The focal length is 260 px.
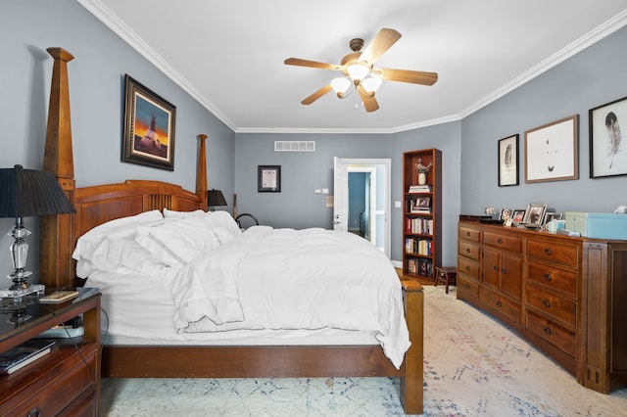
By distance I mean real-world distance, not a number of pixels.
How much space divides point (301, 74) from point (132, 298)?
8.36 feet

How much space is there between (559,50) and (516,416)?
301 cm

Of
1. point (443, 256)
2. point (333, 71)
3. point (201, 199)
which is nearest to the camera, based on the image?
point (333, 71)

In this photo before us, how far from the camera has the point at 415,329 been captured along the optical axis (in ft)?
4.92

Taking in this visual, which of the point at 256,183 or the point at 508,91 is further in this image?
the point at 256,183

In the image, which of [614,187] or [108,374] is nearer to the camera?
[108,374]

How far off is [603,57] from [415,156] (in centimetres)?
265

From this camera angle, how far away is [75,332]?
1.36 metres

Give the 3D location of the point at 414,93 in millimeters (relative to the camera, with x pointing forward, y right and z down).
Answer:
(3361, 1301, -1477)

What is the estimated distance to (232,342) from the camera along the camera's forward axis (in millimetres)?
1552

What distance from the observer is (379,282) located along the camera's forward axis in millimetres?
1548

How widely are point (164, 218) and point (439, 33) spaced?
2818mm

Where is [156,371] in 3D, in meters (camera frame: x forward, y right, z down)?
(1.54, -0.93, 0.96)

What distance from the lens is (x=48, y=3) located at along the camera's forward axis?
1574 millimetres

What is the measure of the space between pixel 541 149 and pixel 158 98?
3.91 m

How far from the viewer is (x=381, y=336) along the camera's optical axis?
151cm

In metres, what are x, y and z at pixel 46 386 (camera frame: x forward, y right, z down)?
(1.03, -1.05, 0.70)

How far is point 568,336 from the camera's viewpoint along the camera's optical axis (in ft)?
6.16

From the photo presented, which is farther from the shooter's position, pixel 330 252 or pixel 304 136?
pixel 304 136

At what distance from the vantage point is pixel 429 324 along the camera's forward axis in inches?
105

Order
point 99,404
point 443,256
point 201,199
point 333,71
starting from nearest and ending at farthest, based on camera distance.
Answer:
point 99,404 < point 333,71 < point 201,199 < point 443,256

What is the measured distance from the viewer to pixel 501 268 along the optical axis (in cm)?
259

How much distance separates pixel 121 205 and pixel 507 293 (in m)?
3.49
